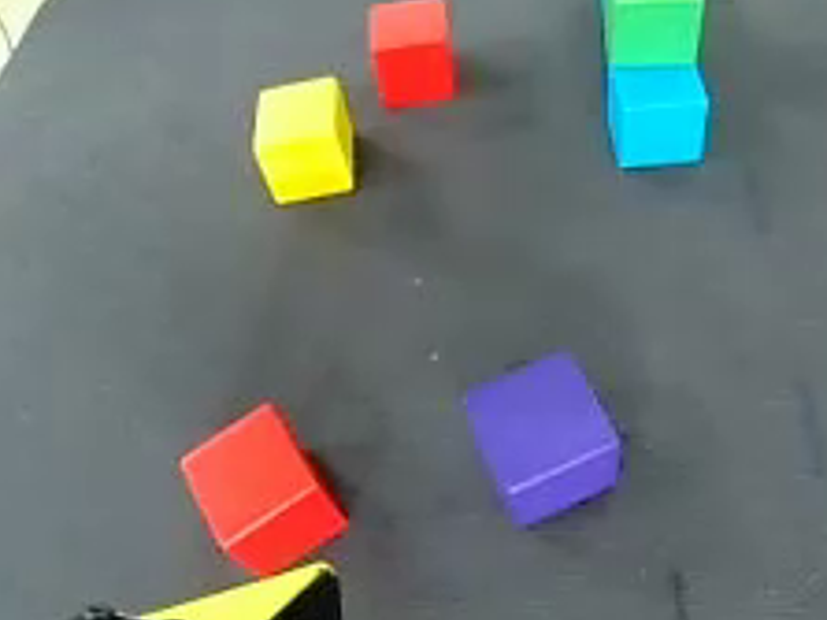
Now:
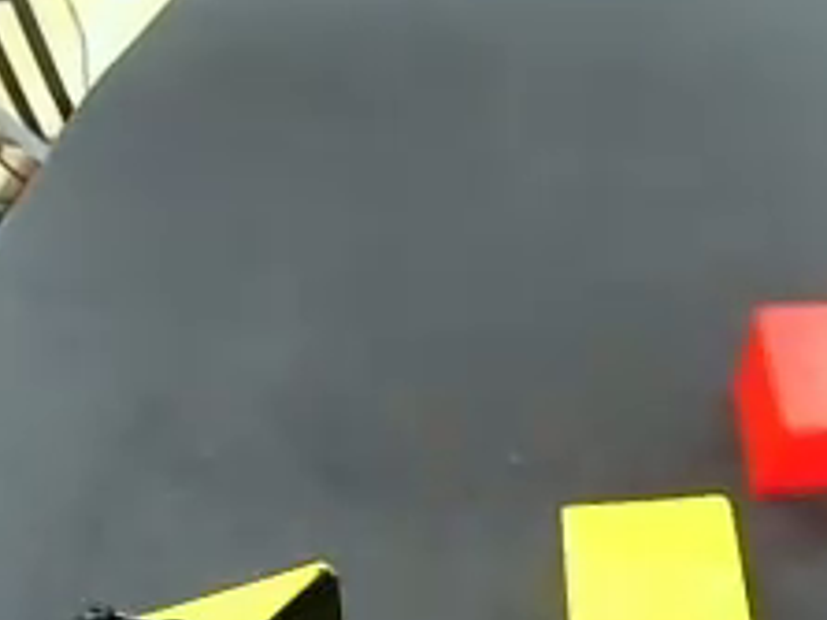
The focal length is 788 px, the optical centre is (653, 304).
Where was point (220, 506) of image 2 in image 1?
[122, 166]
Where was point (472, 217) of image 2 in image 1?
[262, 20]
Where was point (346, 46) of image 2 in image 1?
out of view
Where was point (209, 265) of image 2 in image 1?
[121, 71]
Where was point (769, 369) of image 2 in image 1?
[375, 32]
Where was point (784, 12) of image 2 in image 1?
out of view
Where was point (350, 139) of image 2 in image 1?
out of view
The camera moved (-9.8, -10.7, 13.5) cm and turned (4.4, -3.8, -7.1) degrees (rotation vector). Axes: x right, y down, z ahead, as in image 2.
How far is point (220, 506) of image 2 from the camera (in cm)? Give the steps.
Same point in image 1: (122, 166)
Lens distortion: too large to triangulate
Depth ≈ 15.1 cm
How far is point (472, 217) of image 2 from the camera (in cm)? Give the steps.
Same point in image 1: (262, 20)
Lens distortion: too large to triangulate
Depth ≈ 21.0 cm
